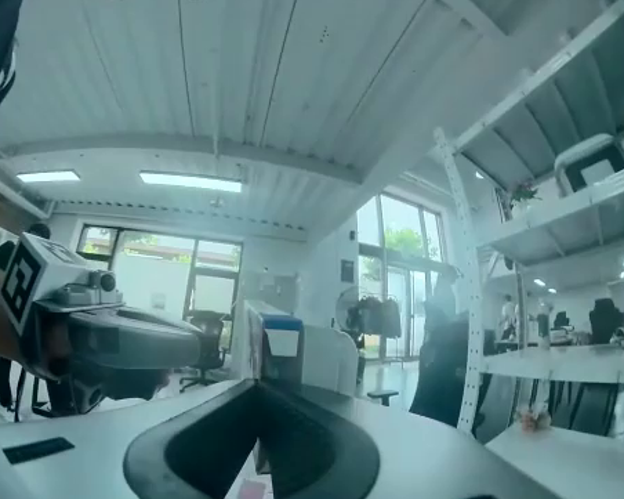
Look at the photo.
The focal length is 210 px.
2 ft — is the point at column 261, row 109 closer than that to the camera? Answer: no
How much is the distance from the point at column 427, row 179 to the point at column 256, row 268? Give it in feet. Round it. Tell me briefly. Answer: About 8 ft apart.
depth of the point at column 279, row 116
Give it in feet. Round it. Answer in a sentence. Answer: The point at column 279, row 116 sits about 3 ft away.
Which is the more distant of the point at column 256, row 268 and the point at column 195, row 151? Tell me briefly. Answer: Probably the point at column 256, row 268.
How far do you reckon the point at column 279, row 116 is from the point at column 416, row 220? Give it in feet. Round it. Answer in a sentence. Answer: I'd say 8 ft.
